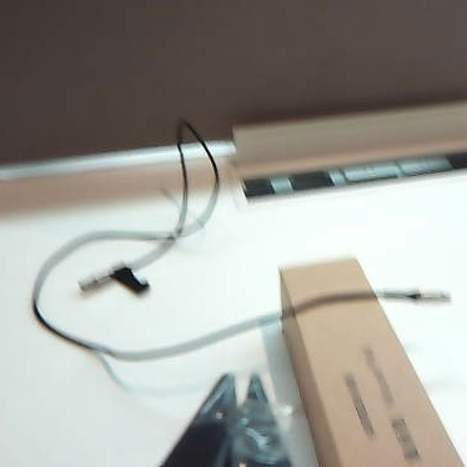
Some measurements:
- the brown cardboard box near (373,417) left/right from fingers: 53 millimetres to the right
- wrist cam up-down from the gripper's centerline to the brown cardboard box: 211 millimetres down
- the brown cardboard box offset from the jaw tips along pointing direction: 158 millimetres
